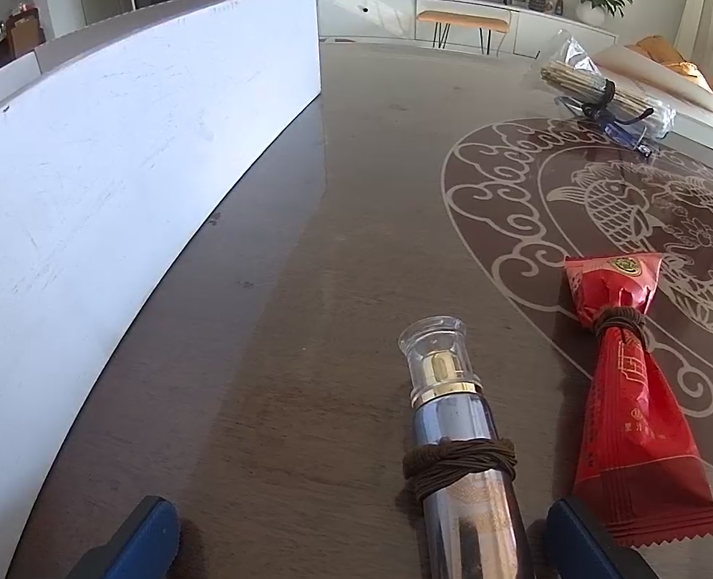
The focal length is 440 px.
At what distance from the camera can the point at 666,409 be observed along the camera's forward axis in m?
0.10

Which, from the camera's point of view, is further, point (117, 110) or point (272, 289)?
point (272, 289)

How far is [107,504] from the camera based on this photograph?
4.19 inches

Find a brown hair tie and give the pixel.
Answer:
(459,464)

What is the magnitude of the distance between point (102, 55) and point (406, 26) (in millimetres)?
2783

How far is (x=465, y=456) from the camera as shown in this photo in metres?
0.10

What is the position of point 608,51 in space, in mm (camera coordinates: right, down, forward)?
(281, -292, 395)

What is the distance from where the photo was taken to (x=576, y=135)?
303 millimetres

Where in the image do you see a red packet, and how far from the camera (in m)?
(631, 411), 0.098 m

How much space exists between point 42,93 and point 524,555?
175mm

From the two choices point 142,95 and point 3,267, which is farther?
point 142,95

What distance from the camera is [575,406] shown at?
0.427ft

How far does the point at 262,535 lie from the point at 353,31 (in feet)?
9.58

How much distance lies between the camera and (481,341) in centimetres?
15.1

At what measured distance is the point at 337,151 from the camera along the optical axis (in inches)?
10.25

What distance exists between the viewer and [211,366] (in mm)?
144

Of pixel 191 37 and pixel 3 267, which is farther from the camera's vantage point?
pixel 191 37

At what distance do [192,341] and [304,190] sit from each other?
10.7 centimetres

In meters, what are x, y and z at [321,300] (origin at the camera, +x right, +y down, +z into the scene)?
(-0.013, 0.004, 0.166)

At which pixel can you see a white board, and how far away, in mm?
[33,225], 102 mm
